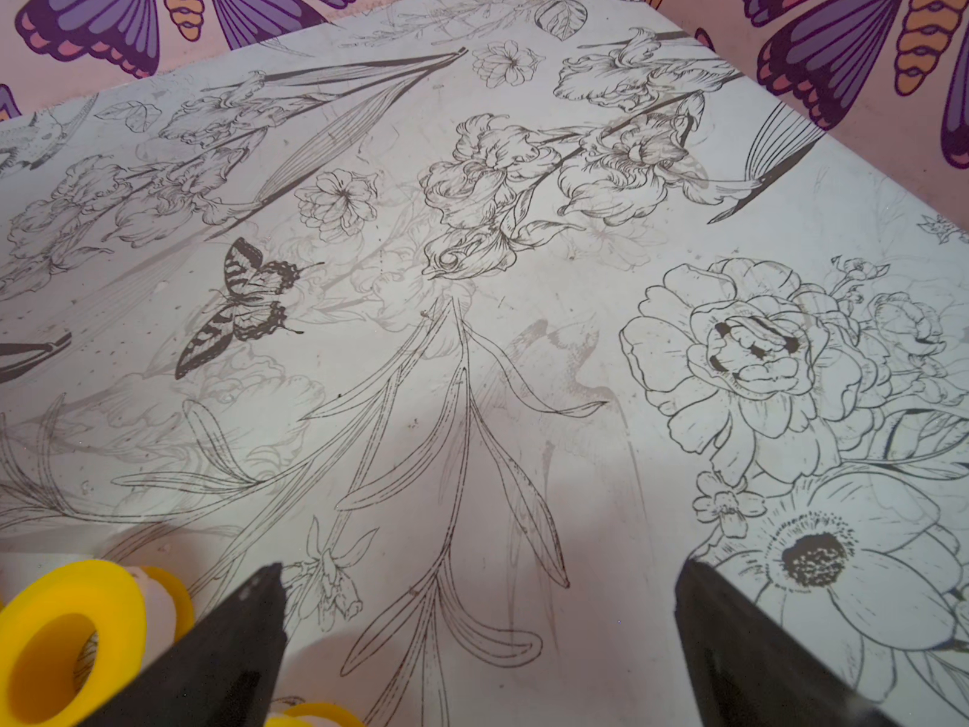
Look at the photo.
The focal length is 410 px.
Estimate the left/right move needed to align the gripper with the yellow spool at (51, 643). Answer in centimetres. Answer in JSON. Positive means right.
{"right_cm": -14.9}

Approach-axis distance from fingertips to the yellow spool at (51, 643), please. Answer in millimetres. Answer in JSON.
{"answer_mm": 21}

